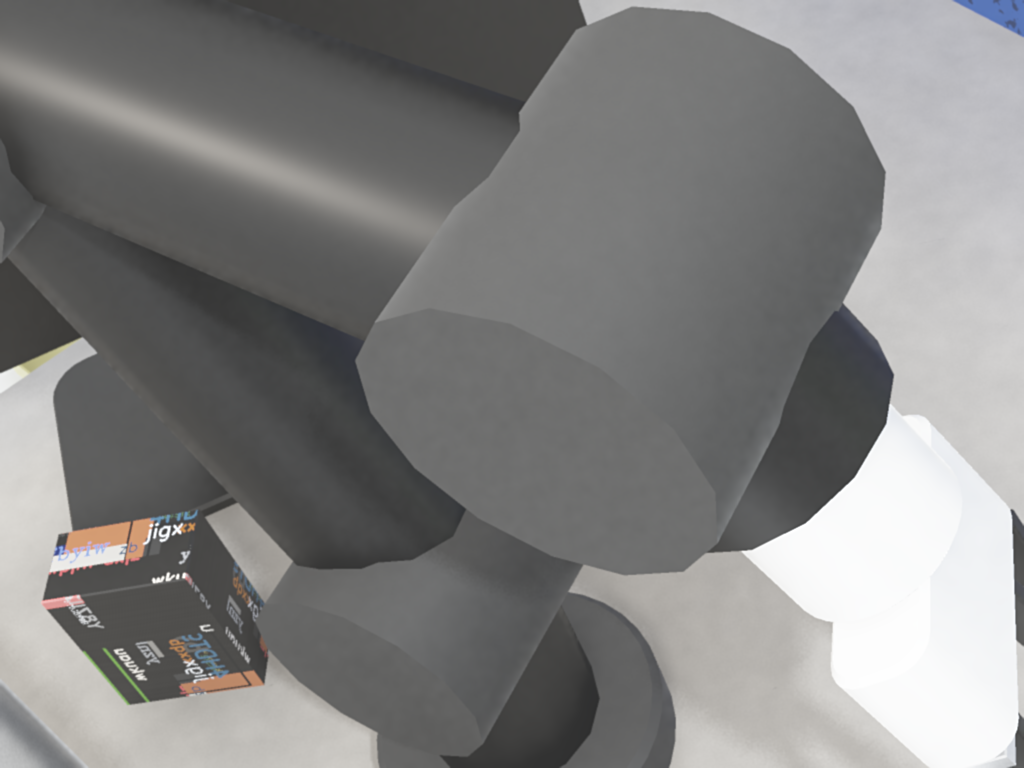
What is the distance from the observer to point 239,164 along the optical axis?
524mm

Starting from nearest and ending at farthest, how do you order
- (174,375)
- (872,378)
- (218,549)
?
(872,378) → (174,375) → (218,549)

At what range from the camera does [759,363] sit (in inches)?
18.43

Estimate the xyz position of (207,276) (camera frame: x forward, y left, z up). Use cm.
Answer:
(65.0, 10.8, 3.8)

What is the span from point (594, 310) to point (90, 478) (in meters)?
0.709

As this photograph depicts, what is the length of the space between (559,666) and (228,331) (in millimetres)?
239

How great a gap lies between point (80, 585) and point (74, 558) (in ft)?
0.064

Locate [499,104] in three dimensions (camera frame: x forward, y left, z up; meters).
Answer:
(0.515, 0.004, 0.079)

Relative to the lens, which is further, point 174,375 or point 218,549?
point 218,549

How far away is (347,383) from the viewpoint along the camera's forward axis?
0.694 metres

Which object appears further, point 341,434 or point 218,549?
point 218,549

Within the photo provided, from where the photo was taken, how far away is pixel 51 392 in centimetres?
117.4

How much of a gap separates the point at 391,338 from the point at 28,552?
2.199 ft

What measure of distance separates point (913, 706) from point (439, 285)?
20.0cm

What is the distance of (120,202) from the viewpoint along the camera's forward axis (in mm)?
558

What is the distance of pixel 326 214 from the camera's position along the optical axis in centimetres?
51.1

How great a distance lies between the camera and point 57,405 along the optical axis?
1148 millimetres

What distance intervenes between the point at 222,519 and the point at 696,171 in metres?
0.636

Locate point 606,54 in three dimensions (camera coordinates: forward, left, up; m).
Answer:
(0.499, -0.026, 0.090)

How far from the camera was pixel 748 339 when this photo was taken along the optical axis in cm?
46.4

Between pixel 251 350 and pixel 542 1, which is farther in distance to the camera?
pixel 542 1

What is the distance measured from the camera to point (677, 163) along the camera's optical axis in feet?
1.541

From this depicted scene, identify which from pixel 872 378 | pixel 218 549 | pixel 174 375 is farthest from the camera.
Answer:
pixel 218 549
